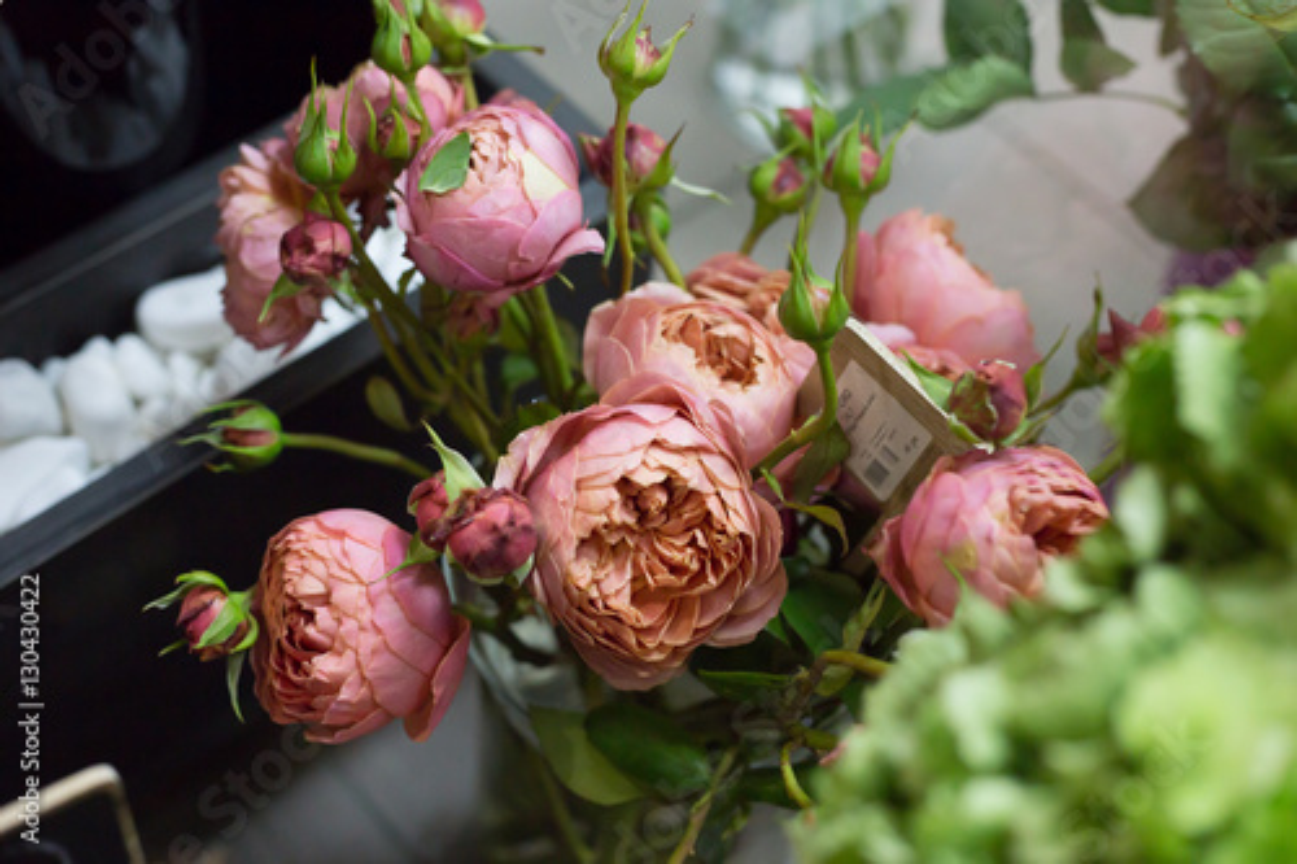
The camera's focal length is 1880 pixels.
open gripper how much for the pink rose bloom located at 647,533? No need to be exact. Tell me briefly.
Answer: Looks like 71 millimeters.
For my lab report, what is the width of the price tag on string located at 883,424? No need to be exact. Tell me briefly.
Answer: Maybe 40 millimeters.
